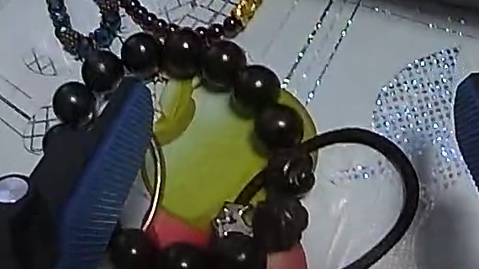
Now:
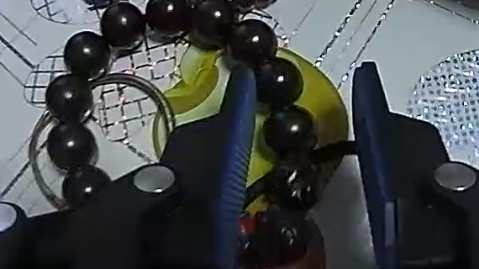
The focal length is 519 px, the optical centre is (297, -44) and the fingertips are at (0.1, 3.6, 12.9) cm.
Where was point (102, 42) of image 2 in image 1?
[86, 89]
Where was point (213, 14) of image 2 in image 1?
[182, 46]
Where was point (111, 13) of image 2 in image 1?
[91, 62]
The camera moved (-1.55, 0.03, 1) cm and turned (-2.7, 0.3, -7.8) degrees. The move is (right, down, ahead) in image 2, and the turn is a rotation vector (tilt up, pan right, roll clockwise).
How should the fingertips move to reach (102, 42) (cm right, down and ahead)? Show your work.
In image 1: (86, 89)
Lens distortion: too large to triangulate
Depth by eye ≈ 14.5 cm
Right of the camera ≈ -5.8 cm
Down from the camera ≈ 2.5 cm
Offset = (right, down, depth) - fingertips = (-5.8, 2.5, 14.5) - (0.1, 3.6, 12.9) = (-5.9, -1.1, 1.6) cm
If I closed now, would that point be between the fingertips? no
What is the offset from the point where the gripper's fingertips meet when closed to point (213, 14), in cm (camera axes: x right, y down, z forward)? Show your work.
In image 1: (182, 46)
Lens distortion: small
With the camera's turn undone = (182, 46) rotated by (2.7, -0.3, 7.8) degrees = (170, 5)
Disparity in x = 170 - 213 = -43 px
Pixels from centre = 170 - 297 = -127 px
Depth = (focal length × move right - pixels from centre × move ahead) / disparity = (519 × (-1.55) - (-127) × 1) / (-43) = (-804.45 - (-127)) / (-43) = -677.45 / (-43) = 15.8 cm
Right of the camera = (x - centre x) × depth / focal length = (213 - 297) × 15.8 / 519 = -2.6 cm
Down from the camera = (y - centre y) × depth / focal length = (14 - (-44)) × 15.8 / 519 = 1.8 cm
Offset = (right, down, depth) - fingertips = (-2.6, 1.8, 15.8) - (0.1, 3.6, 12.9) = (-2.7, -1.8, 2.9) cm
If I closed now, would that point be between the fingertips? no
